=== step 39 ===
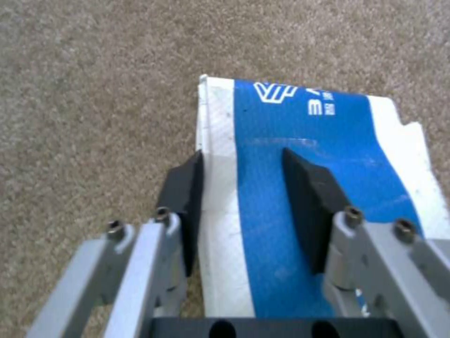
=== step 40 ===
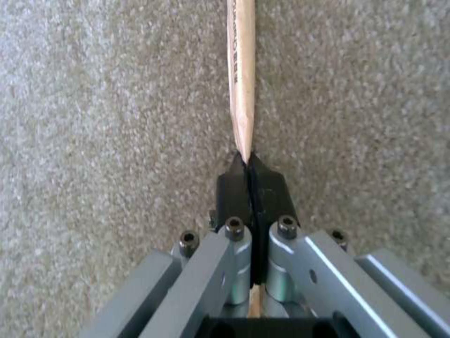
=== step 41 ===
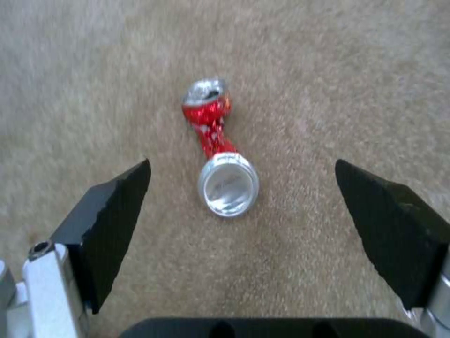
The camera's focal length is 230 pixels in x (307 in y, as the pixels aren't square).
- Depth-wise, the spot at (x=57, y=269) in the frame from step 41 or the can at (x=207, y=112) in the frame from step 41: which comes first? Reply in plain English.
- The spot at (x=57, y=269) in the frame from step 41 is in front.
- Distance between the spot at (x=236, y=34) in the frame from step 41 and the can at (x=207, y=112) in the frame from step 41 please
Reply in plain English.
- Somewhere around 13.1 cm.
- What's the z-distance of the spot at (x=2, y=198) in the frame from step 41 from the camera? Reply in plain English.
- Close to 25.3 cm.
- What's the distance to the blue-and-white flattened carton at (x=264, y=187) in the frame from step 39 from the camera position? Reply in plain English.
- Somewhere near 12.3 cm.
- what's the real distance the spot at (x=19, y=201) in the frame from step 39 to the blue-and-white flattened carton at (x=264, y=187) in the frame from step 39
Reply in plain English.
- 13.4 cm
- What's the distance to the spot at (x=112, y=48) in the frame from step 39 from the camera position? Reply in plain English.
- Roughly 15.8 cm from the viewpoint.
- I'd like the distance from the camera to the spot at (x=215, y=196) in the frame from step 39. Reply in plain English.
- Maybe 12.1 cm.
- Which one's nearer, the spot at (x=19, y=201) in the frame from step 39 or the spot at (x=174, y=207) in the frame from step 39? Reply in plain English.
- The spot at (x=174, y=207) in the frame from step 39, I think.
